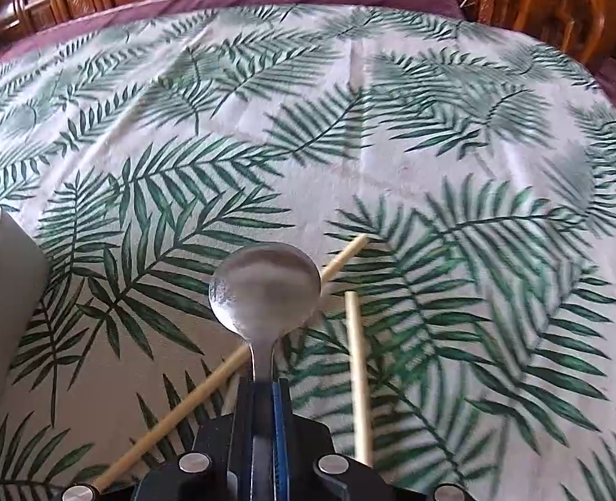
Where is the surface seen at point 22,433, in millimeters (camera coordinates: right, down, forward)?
(-146, 91, 133)

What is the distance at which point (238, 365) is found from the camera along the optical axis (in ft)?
0.514

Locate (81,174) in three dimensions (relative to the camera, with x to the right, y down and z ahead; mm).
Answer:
(-168, -63, 241)

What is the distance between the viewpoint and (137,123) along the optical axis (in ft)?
0.896

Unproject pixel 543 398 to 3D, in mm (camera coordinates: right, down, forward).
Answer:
(115, 65, 142)

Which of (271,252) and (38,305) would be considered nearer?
(271,252)

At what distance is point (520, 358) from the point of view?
0.507 feet

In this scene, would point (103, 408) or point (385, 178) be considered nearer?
point (103, 408)

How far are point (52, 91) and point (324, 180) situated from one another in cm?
37.8

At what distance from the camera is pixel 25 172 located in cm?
25.7

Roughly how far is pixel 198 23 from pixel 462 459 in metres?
0.513

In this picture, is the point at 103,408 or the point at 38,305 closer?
the point at 103,408

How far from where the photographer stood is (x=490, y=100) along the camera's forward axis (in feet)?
0.921

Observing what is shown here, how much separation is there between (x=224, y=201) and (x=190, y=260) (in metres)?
0.044

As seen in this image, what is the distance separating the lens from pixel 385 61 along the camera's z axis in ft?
1.035

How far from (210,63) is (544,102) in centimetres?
32.4

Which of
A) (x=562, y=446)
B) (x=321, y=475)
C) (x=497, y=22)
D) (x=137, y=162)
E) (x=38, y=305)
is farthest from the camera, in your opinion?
(x=497, y=22)

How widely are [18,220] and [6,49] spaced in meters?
1.536

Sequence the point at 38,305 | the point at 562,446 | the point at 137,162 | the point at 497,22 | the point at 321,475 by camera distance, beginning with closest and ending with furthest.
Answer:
the point at 321,475 → the point at 562,446 → the point at 38,305 → the point at 137,162 → the point at 497,22

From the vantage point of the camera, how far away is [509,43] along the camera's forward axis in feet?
1.204

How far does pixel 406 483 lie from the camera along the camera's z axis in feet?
0.414

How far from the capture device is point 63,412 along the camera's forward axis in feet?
0.464

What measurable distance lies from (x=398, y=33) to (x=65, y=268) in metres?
0.395
